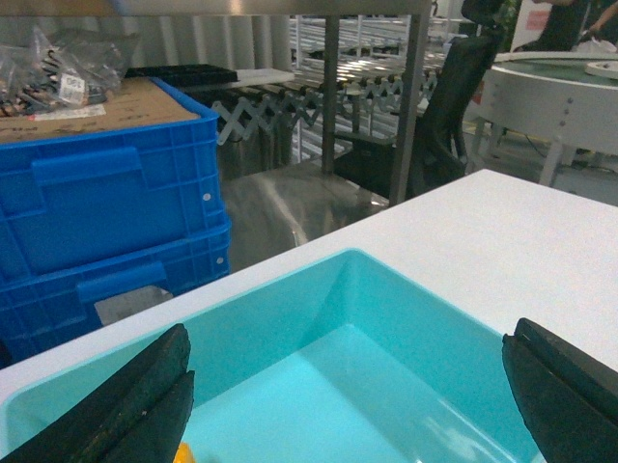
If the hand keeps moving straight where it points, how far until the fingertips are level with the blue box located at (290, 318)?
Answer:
In the pointing direction, the distance still to close between the jaws and the blue box located at (290, 318) is 221 mm.
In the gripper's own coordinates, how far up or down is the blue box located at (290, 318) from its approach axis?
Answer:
The gripper's vertical error to the blue box located at (290, 318), expressed in its own frame, is 194 mm down.
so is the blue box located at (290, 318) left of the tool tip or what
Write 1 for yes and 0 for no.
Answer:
1
